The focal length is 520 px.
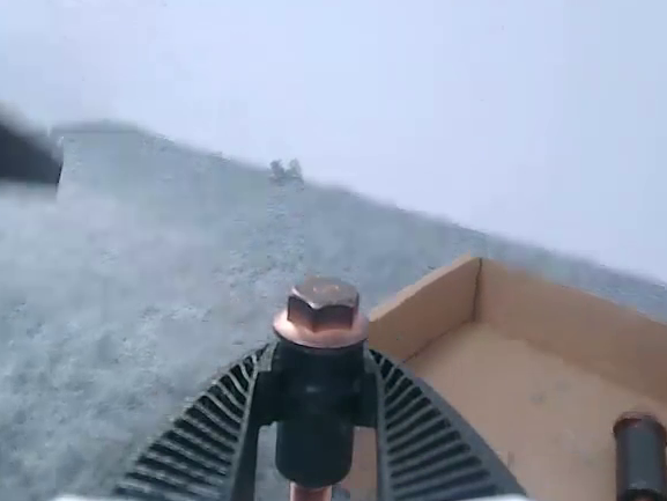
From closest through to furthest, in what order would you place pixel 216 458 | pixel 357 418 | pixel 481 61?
pixel 216 458
pixel 357 418
pixel 481 61

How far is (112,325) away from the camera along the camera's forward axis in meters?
0.28

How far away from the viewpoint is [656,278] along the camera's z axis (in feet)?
1.24

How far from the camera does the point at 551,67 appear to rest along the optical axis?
37.7 cm

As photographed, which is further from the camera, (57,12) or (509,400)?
(57,12)

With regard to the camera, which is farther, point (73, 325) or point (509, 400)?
point (73, 325)

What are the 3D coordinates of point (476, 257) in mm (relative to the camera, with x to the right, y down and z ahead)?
(81, 4, 292)

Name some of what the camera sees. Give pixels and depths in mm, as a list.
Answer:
- sleeve (315, 417): 113 mm
- box (548, 328): 278 mm

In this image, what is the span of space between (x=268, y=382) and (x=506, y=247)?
1.102ft

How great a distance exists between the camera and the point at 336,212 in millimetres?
451

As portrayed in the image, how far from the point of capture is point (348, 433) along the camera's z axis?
118mm

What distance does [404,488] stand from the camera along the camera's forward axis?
0.08 metres

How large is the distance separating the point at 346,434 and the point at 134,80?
60.3cm

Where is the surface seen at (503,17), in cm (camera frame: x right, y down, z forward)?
(12.7, -17.3, 38.5)

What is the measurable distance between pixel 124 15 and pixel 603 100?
1.682 ft

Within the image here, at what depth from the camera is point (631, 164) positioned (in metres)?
0.37

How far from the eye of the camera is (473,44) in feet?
1.32

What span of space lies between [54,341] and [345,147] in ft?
1.01
